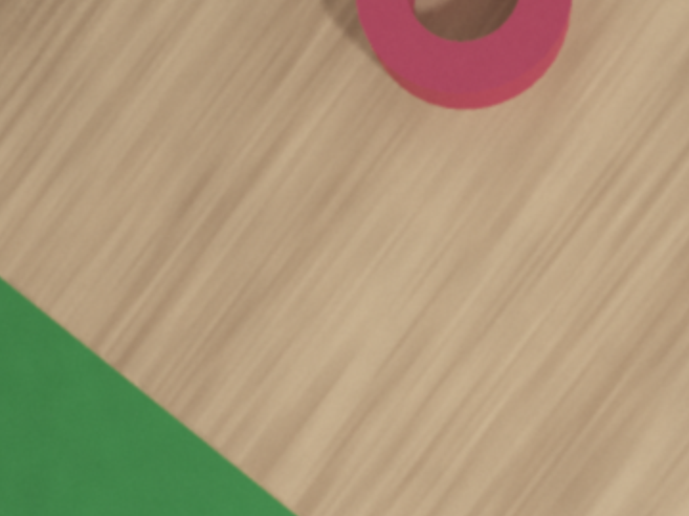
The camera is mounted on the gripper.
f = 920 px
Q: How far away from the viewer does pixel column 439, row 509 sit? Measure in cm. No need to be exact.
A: Pixel column 439, row 509 has a depth from the camera of 26 cm.
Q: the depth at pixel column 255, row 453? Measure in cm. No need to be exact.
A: The z-distance from the camera to pixel column 255, row 453 is 28 cm.
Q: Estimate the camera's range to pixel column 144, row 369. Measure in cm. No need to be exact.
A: Pixel column 144, row 369 is at a depth of 28 cm.
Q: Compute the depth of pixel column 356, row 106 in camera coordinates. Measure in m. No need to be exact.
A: Pixel column 356, row 106 appears at a camera distance of 0.28 m.
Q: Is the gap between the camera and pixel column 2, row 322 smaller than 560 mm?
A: no
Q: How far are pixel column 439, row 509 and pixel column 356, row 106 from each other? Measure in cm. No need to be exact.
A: The estimated distance from pixel column 356, row 106 to pixel column 439, row 509 is 12 cm.
